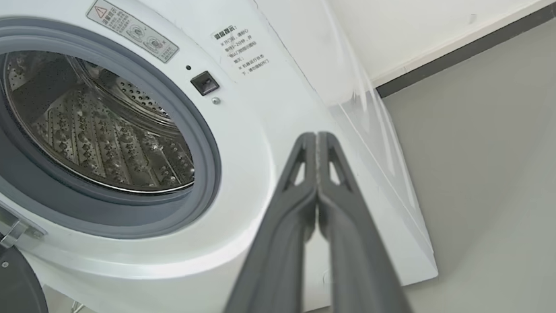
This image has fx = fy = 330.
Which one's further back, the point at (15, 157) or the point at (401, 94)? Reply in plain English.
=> Of the point at (15, 157) and the point at (401, 94), the more remote from the camera is the point at (401, 94).
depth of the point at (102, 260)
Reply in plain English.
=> Looking through the camera, the point at (102, 260) is about 0.606 m away.
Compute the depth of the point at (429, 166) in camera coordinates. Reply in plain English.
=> The point at (429, 166) sits 0.728 m from the camera.
